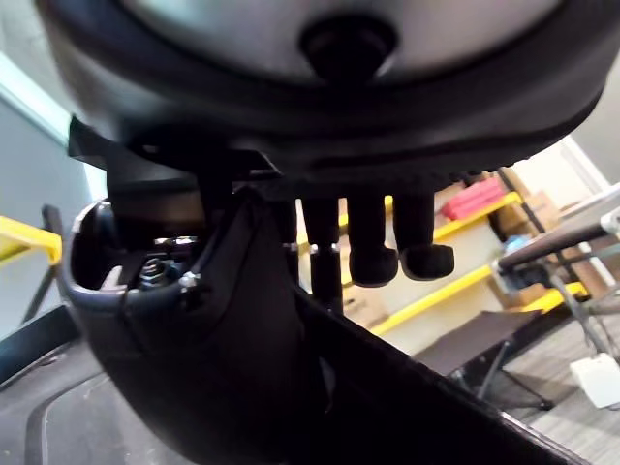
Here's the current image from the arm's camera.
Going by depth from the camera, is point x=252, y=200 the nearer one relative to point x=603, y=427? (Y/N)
Y
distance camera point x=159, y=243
60 millimetres
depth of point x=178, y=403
55 millimetres
